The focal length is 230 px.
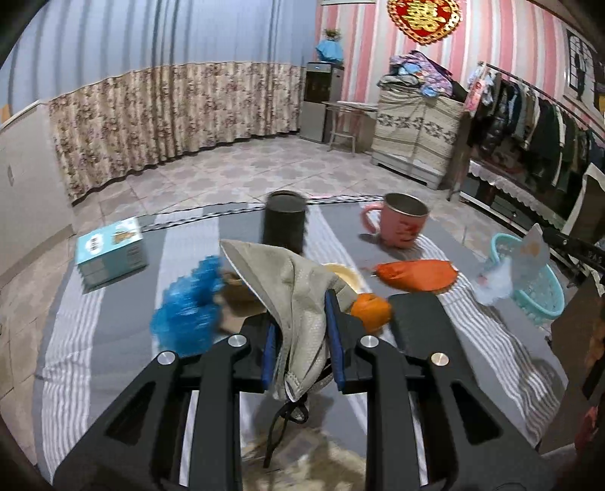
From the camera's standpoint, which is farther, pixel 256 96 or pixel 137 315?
pixel 256 96

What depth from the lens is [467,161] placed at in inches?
67.24

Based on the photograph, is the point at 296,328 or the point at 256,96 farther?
the point at 256,96

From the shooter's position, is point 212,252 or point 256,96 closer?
point 212,252

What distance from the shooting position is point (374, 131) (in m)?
2.045

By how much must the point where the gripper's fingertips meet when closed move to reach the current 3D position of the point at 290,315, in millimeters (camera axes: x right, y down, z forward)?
(-5, -2, -34)

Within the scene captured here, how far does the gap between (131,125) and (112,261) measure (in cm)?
197.8

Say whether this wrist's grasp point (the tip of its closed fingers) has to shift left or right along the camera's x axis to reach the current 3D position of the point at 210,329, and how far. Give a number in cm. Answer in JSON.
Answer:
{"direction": "left", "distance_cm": 8.4}

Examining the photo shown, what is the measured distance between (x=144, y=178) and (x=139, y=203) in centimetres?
47.9

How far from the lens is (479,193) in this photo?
5.394 feet

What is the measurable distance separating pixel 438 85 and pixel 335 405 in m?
2.246

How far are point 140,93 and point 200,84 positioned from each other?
0.614m

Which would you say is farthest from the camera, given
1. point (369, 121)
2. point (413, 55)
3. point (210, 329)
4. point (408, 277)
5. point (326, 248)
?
point (369, 121)

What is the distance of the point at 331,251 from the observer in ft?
1.103

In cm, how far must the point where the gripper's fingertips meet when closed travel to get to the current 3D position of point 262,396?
11.5

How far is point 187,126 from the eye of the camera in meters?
1.881

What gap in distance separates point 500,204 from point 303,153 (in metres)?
2.006

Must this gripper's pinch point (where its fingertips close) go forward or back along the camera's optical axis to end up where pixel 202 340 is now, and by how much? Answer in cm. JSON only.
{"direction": "forward", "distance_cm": 5.1}

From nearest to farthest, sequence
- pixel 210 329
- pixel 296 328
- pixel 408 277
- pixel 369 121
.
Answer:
pixel 296 328, pixel 210 329, pixel 408 277, pixel 369 121

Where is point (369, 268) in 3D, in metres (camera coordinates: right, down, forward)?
(0.093, 0.040, 0.312)

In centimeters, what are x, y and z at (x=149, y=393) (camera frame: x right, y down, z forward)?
(-4.5, 4.6, 4.6)

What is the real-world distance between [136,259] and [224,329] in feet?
0.551

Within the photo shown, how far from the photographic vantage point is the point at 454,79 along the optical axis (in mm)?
1545

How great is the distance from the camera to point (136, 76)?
1.182m

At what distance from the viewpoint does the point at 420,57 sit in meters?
1.439

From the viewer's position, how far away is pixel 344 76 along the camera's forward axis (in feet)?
7.628

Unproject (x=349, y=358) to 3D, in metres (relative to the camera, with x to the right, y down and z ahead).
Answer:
(0.015, 0.039, 0.068)
